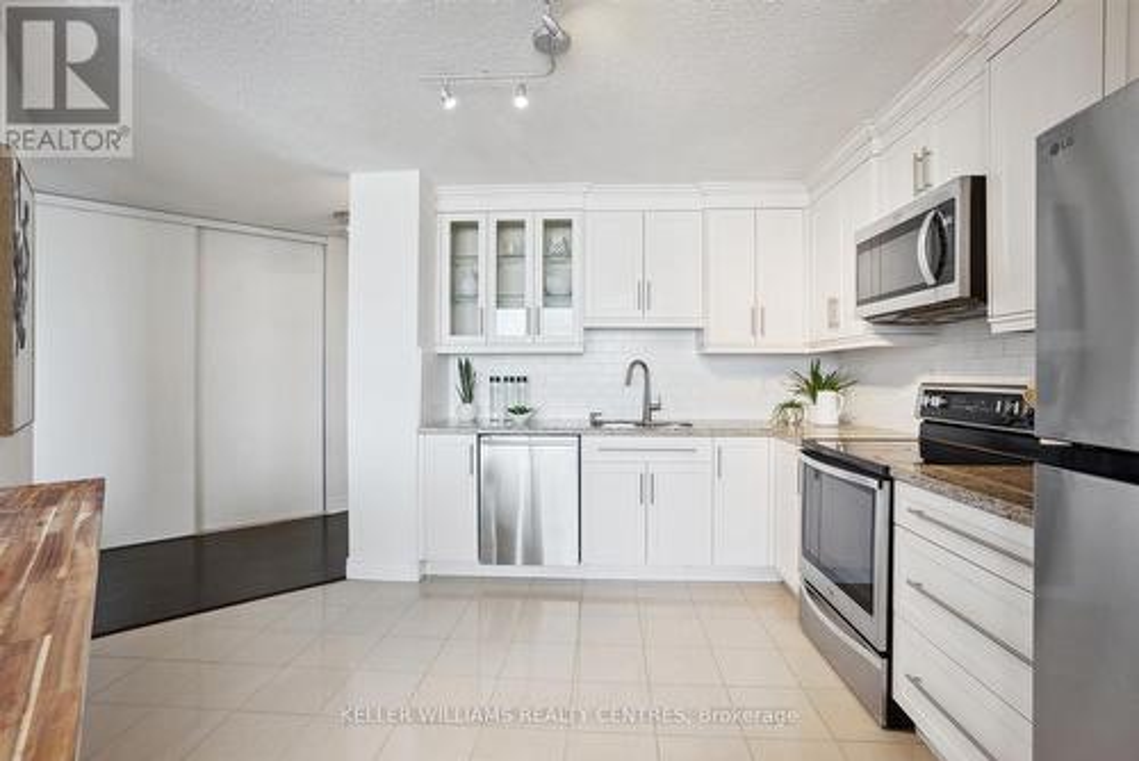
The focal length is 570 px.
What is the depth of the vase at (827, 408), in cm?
346.7
